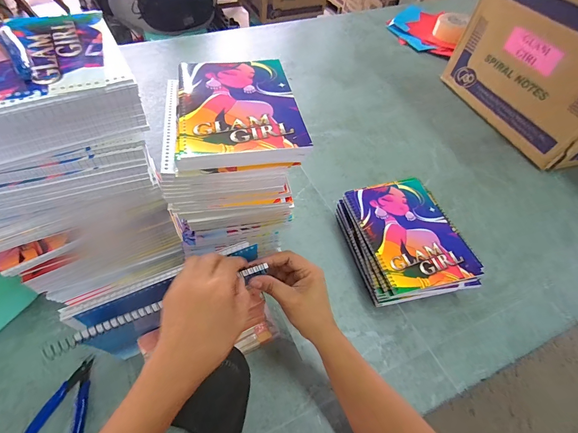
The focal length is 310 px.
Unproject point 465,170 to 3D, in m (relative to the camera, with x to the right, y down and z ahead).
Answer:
(0.412, -0.107, 0.740)

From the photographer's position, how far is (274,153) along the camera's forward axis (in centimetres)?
34.5

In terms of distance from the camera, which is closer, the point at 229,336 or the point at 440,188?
the point at 229,336

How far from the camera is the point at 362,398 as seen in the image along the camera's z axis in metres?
0.35

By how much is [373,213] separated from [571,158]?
0.54 meters

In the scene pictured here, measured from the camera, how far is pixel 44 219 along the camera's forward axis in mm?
319

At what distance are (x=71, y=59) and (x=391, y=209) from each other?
0.47 metres

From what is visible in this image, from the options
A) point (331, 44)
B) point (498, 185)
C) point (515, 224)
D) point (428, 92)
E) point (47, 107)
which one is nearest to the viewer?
point (47, 107)

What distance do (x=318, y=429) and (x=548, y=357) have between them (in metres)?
1.65

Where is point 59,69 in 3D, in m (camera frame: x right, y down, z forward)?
(-0.196, -0.124, 0.253)

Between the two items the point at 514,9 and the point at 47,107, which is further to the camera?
the point at 514,9

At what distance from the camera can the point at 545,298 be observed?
54.9 centimetres

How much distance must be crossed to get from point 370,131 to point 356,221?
1.174ft

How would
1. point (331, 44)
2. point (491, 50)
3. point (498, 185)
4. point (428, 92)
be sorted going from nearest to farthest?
point (498, 185) < point (491, 50) < point (428, 92) < point (331, 44)

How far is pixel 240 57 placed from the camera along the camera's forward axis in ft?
3.30

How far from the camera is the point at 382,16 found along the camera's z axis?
125.6cm

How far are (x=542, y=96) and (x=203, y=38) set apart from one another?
102.4 centimetres

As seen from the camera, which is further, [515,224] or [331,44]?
[331,44]

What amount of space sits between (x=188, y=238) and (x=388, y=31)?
1149 millimetres

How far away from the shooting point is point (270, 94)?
0.40 metres

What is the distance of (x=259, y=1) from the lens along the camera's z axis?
1743 millimetres

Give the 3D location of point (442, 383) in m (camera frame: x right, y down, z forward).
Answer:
(0.221, 0.243, 0.450)

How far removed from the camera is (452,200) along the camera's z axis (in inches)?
26.33
